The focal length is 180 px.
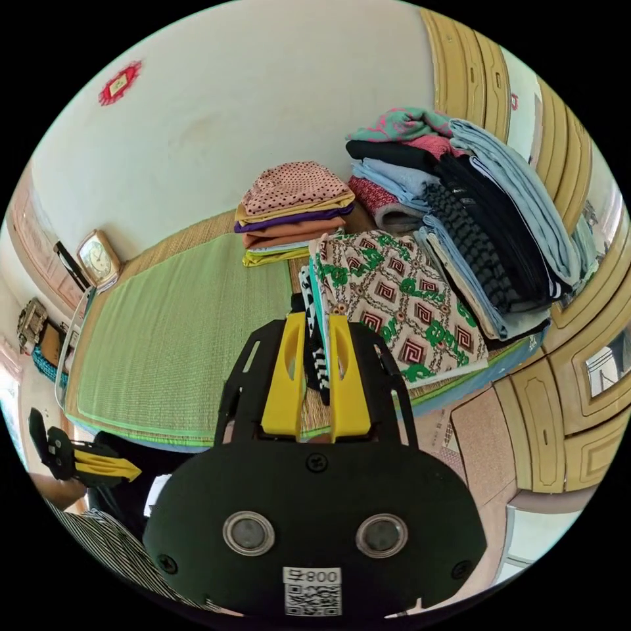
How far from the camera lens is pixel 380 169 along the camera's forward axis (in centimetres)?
52.3

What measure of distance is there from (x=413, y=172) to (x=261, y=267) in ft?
1.929

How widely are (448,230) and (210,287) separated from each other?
0.736 metres

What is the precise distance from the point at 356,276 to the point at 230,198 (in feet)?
2.935

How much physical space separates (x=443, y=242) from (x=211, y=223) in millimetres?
1055

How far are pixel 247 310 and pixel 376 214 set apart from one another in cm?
49.6

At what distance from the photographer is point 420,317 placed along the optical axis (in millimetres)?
322

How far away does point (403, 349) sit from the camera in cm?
28.9

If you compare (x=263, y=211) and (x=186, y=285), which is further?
(x=186, y=285)

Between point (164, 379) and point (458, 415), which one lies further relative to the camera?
point (458, 415)

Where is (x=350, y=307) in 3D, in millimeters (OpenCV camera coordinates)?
(59, -24, 328)

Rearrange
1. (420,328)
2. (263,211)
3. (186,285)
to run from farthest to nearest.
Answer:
(186,285), (263,211), (420,328)

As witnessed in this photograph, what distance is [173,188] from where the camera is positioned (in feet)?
2.084

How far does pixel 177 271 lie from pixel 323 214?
2.132ft

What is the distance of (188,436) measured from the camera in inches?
12.43

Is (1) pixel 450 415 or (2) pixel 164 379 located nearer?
(2) pixel 164 379

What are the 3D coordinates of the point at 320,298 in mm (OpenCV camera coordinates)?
(6, -45, 358)

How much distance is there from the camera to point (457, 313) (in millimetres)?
316

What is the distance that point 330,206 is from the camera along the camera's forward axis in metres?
0.443

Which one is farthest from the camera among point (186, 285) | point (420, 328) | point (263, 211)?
point (186, 285)

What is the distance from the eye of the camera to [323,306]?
340mm

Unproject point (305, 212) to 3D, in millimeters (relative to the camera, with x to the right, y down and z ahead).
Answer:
(-31, -294, 452)

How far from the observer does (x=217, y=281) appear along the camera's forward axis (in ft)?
1.864
